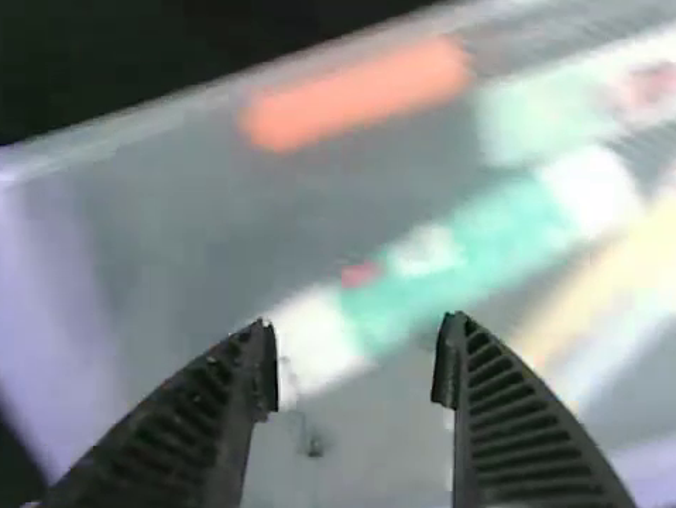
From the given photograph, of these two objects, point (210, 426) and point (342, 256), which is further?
point (342, 256)

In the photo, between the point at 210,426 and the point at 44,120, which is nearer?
the point at 210,426

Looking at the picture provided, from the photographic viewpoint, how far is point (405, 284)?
149 millimetres

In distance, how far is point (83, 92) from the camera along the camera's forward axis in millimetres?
138

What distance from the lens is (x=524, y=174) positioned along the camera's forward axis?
14.5cm

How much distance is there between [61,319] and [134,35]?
2.59 inches

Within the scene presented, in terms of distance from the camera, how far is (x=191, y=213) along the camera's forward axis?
145 millimetres

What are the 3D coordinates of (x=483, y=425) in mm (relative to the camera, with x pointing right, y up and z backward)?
(23, -27, -99)

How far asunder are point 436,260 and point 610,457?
0.067 metres

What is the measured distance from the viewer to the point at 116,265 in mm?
146

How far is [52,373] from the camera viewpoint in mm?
150

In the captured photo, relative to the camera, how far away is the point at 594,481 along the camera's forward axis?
0.287 ft

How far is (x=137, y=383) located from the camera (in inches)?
5.98

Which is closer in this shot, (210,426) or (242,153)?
(210,426)

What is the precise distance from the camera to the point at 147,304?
0.148m

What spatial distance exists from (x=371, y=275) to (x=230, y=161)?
41 mm

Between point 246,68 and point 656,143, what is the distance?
9.2 cm

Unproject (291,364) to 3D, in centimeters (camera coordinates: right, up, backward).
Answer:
(-1.1, -2.7, -15.3)

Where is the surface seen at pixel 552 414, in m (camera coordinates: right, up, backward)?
(0.033, -0.025, -0.100)

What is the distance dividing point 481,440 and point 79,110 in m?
0.106

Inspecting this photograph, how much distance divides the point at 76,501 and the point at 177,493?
0.013m
